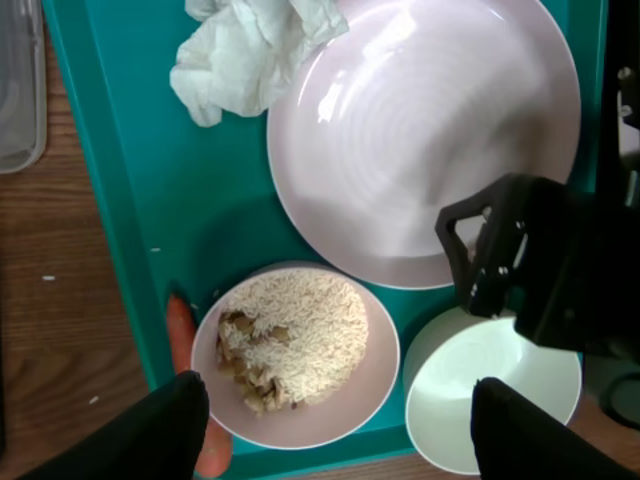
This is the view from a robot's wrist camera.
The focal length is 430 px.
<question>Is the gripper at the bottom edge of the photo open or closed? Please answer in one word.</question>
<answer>Open</answer>
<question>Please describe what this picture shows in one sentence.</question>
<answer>The picture shows a teal tray on a wooden surface holding a pink plate, a pink bowl containing rice, a white bowl, a crumpled white napkin and an orange carrot, with black robotic parts in view.</answer>
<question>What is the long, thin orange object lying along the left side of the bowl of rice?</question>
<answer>It is a carrot.</answer>
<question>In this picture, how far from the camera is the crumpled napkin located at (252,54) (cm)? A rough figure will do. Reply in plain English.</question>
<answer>The z-distance from the camera to the crumpled napkin located at (252,54) is 21cm.</answer>
